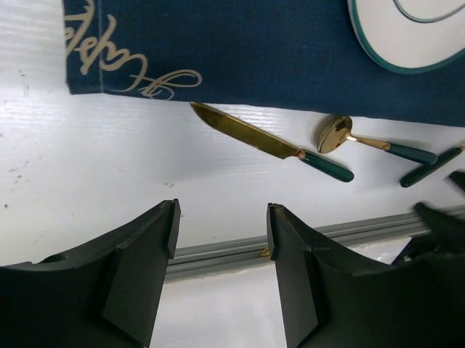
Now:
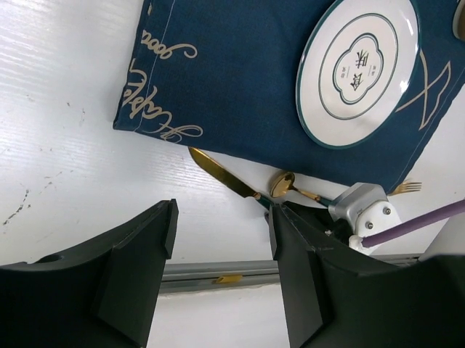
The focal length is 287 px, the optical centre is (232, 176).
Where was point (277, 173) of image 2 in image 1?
[327, 120]
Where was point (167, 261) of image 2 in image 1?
[196, 242]
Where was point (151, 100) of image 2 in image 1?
[109, 40]
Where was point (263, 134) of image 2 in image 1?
[298, 67]
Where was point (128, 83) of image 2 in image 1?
[65, 17]
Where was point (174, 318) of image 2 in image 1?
[217, 297]
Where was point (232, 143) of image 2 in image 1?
[251, 87]
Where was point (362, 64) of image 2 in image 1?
out of view
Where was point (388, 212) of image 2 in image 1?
out of view
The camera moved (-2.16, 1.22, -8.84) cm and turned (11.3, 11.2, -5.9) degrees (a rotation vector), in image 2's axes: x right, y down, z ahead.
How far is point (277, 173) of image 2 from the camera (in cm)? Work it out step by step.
Same point in image 1: (327, 120)
Lens distortion: small
With the camera's turn undone = (327, 120) rotated by (-11.3, -11.2, 5.9) degrees = (269, 185)
Parallax in y = 185 - 173 = 12 px
Pixels from centre = 185 - 176 = 9 px
Depth = (focal length * move down - pixels from centre * move ahead) / parallax = (287 * 1.22 - 9 * (-8.84)) / 12 = (350.14 - (-79.56)) / 12 = 429.7 / 12 = 35.8 cm
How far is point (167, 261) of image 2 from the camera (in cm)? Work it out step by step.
Same point in image 1: (196, 242)
Lens distortion: small
With the camera's turn undone = (196, 242) rotated by (-11.3, -11.2, 5.9) degrees = (121, 303)
Parallax in x = 121 - 167 = -46 px
Pixels from centre = 121 - 232 = -111 px
Depth = (focal length * move right - pixels from centre * move ahead) / parallax = (287 * (-2.16) - (-111) * (-8.84)) / (-46) = (-619.92 - 981.24) / (-46) = -1601.16 / (-46) = 34.8 cm
